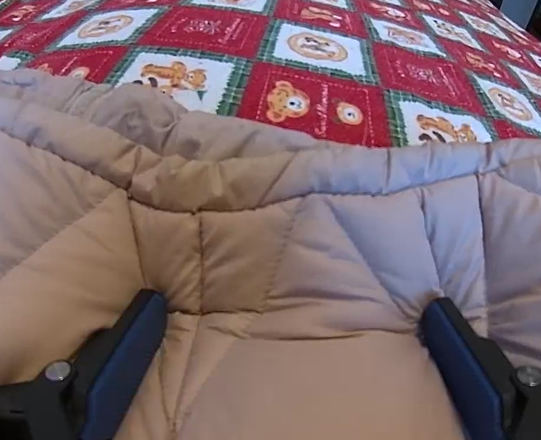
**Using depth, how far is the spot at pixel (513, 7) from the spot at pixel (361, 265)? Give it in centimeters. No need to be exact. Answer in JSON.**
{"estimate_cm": 418}

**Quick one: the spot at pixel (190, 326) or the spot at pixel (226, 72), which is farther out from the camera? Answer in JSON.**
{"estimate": "spot at pixel (226, 72)"}

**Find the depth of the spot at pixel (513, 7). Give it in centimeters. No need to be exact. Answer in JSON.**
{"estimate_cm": 263}

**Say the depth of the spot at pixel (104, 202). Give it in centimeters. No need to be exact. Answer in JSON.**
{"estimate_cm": 11}

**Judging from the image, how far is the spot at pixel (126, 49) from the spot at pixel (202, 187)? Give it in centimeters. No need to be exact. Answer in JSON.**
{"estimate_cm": 20}

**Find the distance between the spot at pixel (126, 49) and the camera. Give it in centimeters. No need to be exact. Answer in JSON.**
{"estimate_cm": 24}

